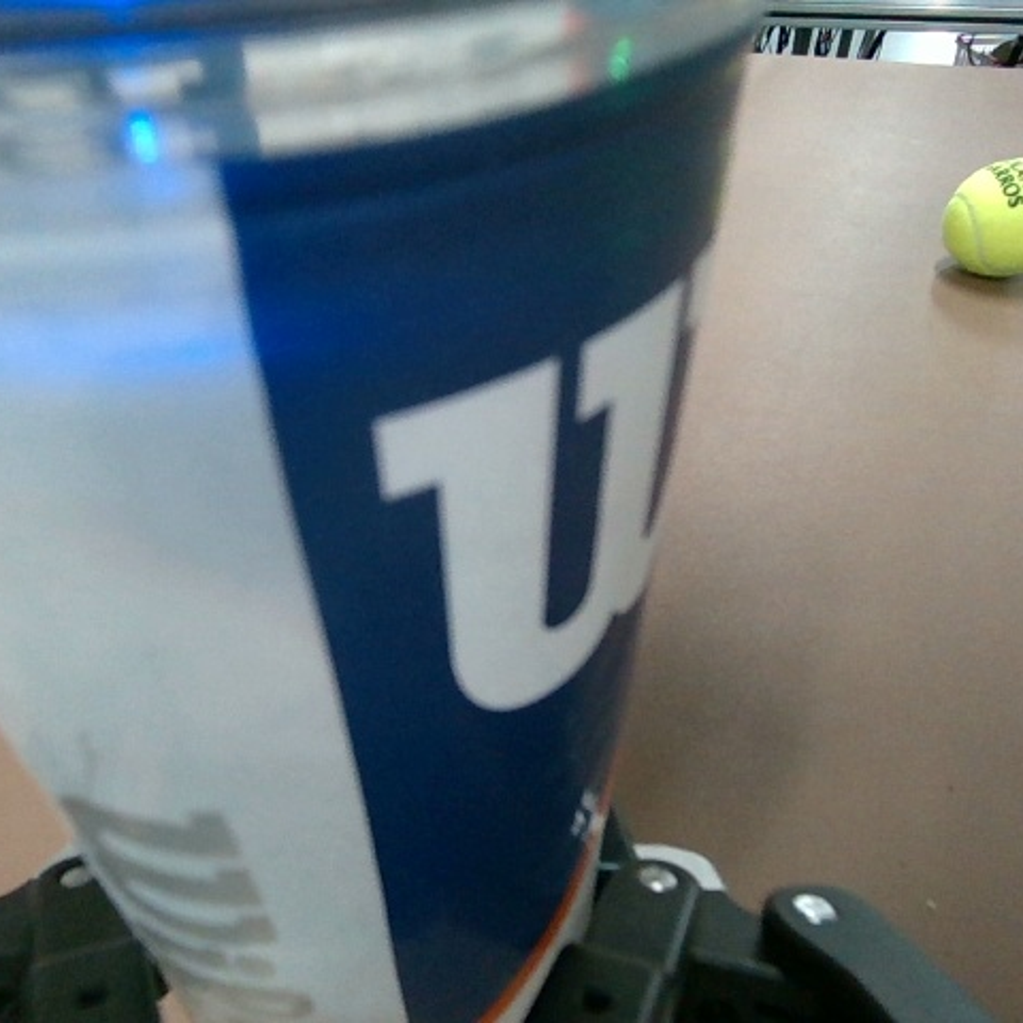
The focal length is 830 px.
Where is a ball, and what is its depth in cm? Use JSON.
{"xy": [1009, 216], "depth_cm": 46.2}
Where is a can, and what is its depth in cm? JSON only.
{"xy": [406, 533], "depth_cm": 7.5}
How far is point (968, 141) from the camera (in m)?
0.716
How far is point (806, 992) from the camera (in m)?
0.099
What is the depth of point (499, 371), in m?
0.074
